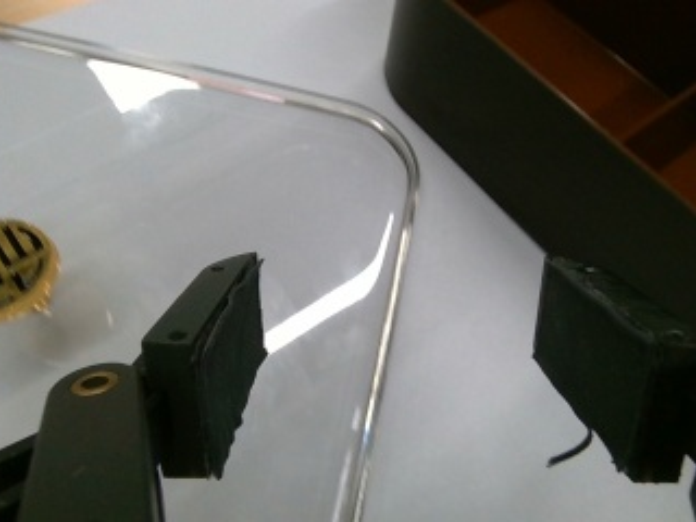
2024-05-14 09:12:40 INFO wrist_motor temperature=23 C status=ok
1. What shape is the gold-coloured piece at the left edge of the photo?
It looks round, though part of it is cut off by the edge of the photo.
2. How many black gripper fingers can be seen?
Two fingers
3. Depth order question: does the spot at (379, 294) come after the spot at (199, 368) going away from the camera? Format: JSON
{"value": true}
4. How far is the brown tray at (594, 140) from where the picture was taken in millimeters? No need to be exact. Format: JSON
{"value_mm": 150}
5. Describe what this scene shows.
A clear panel with a shiny rim and a gold-coloured ornament lies on a pale surface. A dark box with a reddish-brown, divided interior sits at the upper right. Two black gripper fingers reach in from the lower part of the view.
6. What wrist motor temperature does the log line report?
23 C
